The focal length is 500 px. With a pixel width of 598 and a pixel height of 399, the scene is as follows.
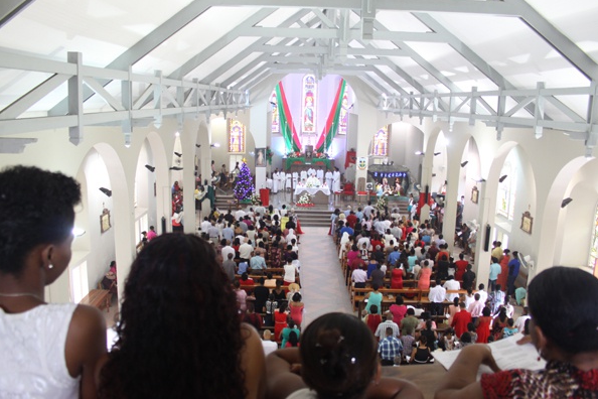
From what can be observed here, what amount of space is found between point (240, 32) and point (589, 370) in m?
8.20

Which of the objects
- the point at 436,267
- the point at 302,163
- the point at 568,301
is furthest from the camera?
the point at 302,163

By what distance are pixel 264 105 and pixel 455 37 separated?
1389 cm

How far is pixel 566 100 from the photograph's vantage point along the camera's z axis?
7508 mm

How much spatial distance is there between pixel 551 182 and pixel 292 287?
5346mm

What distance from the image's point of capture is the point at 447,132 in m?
16.1

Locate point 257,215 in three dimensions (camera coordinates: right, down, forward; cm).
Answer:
(-135, 50, 1605)

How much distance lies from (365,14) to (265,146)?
51.1ft

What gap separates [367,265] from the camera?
37.6 feet

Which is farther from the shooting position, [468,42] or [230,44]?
[230,44]

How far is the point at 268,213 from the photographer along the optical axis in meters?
16.6

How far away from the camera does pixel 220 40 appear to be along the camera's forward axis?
8.70m

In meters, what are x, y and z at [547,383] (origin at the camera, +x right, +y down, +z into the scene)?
(0.71, 0.52, 1.41)

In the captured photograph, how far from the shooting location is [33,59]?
3677mm

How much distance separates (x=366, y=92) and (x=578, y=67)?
1540cm

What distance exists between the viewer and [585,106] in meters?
7.23

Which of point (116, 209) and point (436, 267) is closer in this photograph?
point (116, 209)

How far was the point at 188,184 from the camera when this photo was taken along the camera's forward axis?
50.4 ft

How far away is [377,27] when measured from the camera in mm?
10619

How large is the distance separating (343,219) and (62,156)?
11.0 m

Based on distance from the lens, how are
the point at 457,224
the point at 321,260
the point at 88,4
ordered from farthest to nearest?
the point at 457,224 > the point at 321,260 > the point at 88,4

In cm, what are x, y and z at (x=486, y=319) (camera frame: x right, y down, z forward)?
(307, 197, 811)
